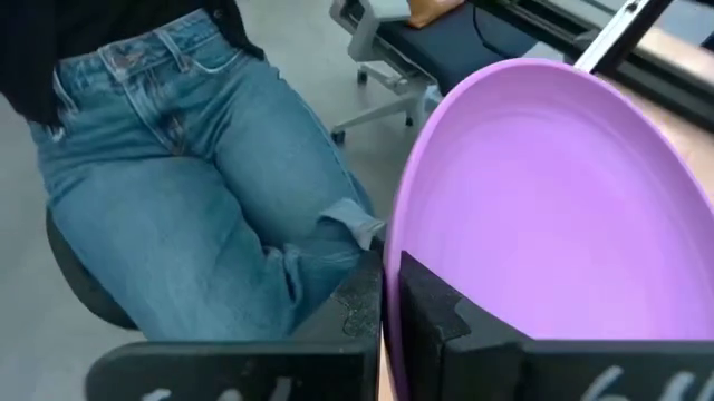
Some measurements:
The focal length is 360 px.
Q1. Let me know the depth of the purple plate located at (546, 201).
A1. 15.8 cm

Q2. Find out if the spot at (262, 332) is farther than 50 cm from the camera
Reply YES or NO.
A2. NO

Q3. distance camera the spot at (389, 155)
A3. 148.4 cm

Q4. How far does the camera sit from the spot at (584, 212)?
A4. 16.4 cm

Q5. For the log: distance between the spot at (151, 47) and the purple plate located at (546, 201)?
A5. 48.5 cm

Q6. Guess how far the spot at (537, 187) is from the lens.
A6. 15.8 cm

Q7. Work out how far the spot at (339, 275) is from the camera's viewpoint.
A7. 35.8 cm

